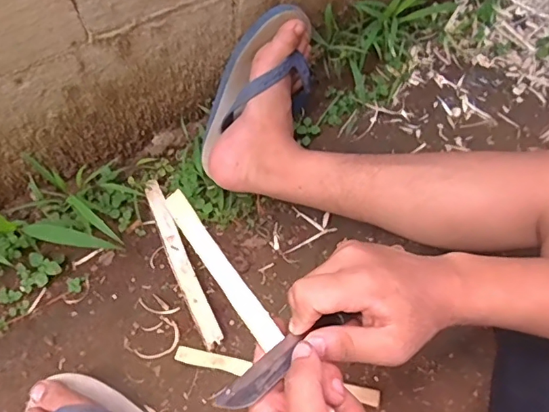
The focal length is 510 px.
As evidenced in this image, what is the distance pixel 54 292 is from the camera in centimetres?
63.0

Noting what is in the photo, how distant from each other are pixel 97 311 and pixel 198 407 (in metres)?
0.175

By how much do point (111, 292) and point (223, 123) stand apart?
257 mm

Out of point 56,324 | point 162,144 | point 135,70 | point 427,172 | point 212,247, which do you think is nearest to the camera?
point 212,247

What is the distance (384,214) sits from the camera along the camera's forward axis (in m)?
0.531

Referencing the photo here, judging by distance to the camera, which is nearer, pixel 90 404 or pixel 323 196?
pixel 90 404

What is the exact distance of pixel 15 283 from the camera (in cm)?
62.4

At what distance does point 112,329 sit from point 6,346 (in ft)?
0.403

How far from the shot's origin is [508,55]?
0.733m

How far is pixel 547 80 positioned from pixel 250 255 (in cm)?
48.5

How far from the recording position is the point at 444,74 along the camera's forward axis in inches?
28.17

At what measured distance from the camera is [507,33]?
746 mm

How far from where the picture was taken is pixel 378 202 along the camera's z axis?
1.735 feet

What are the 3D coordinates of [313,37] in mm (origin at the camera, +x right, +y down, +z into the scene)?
(50, -219, 655)

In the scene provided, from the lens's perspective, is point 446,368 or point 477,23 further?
point 477,23

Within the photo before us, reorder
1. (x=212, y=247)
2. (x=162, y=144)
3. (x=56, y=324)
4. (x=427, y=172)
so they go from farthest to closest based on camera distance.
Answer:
(x=162, y=144) > (x=56, y=324) > (x=427, y=172) > (x=212, y=247)

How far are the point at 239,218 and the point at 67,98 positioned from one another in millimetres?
256

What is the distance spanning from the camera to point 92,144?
63.0 centimetres

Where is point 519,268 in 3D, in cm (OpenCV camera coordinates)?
(17.1, 4.4, 34.9)

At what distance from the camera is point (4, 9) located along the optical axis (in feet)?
1.403

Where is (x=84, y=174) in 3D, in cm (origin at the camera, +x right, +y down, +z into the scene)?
(-24.7, -4.1, 66.2)

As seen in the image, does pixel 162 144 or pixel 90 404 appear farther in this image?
pixel 162 144

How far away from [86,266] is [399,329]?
0.456 m
